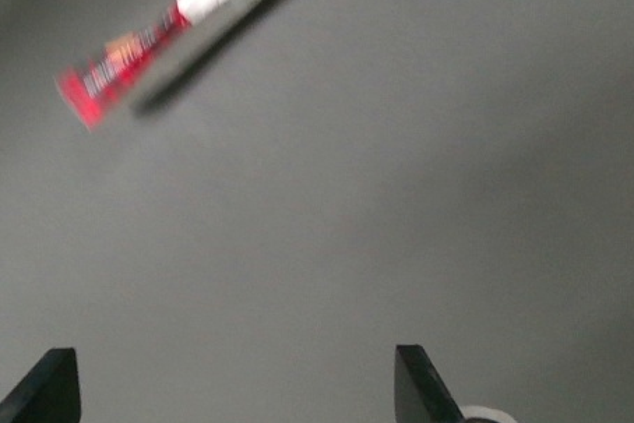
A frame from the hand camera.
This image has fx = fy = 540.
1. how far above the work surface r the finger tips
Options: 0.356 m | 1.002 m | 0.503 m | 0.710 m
0.356 m
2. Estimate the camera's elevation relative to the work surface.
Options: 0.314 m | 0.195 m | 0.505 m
0.505 m
